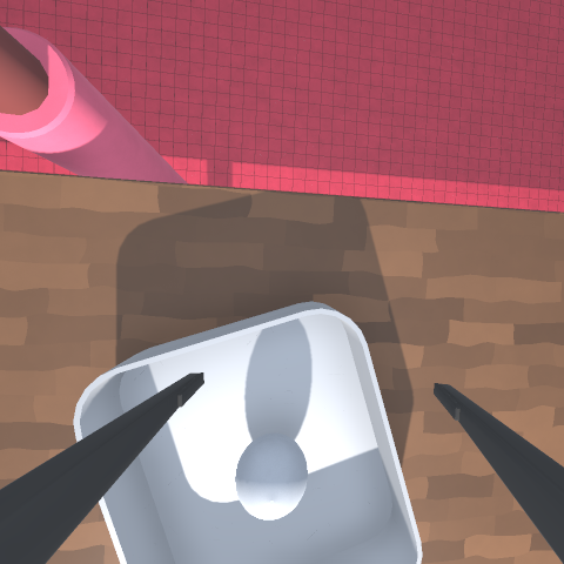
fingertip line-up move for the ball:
0.038 metres left, 0.116 metres down
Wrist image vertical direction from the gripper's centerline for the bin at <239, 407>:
down
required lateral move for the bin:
left
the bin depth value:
0.279 metres
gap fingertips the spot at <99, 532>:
0.313 metres
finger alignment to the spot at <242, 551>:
0.078 metres left, 0.238 metres down
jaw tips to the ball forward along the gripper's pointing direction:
0.081 metres
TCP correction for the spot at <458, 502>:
0.158 metres right, 0.217 metres down
